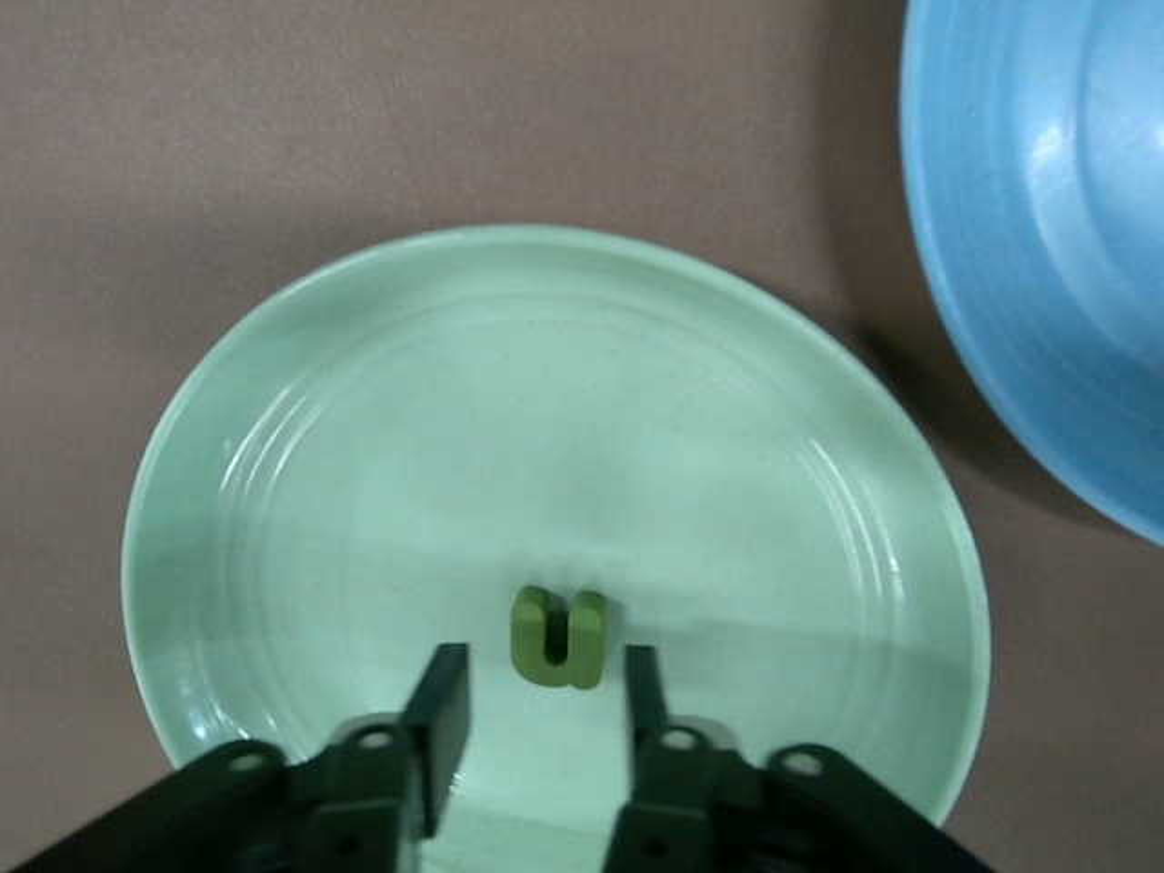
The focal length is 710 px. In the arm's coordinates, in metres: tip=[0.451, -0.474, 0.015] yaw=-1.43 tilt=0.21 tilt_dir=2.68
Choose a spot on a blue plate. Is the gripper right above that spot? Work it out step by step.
Blue plate: pixel (1032, 99)
Going straight down, the gripper lands at: (551, 683)
Offset right in the image: about 0.097 m
Offset up in the image: about 0.131 m
Image right, in the arm's axes = (cos(yaw), sin(yaw)) = (cos(-1.43), sin(-1.43)) = (0.140, -0.990)
Image up, in the arm's axes = (-sin(yaw), cos(yaw)) = (0.990, 0.140)
Move = offset right * image right + offset up * image up = 0.097 * (0.140, -0.990) + 0.131 * (0.990, 0.140) = (0.143, -0.078) m
New position = tip + move = (0.451, -0.474) + (0.143, -0.078) = (0.594, -0.552) m
Length of the move = sqrt(0.143^2 + (-0.078)^2) = 0.163 m
Lined up (within 0.02 m)? 0.163 >= 0.02, so no
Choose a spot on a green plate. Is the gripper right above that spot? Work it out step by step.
Green plate: pixel (466, 417)
Going straight down, the gripper lands at: (551, 683)
Offset right in the image: about -0.020 m
Offset up in the image: about 0.065 m
Image right, in the arm's axes = (cos(yaw), sin(yaw)) = (cos(-1.43), sin(-1.43)) = (0.140, -0.990)
Image up, in the arm's axes = (-sin(yaw), cos(yaw)) = (0.990, 0.140)
Move = offset right * image right + offset up * image up = -0.020 * (0.140, -0.990) + 0.065 * (0.990, 0.140) = (0.062, 0.029) m
New position = tip + move = (0.451, -0.474) + (0.062, 0.029) = (0.513, -0.445) m
Length of the move = sqrt(0.062^2 + 0.029^2) = 0.068 m
Lined up (within 0.02 m)? 0.068 >= 0.02, so no
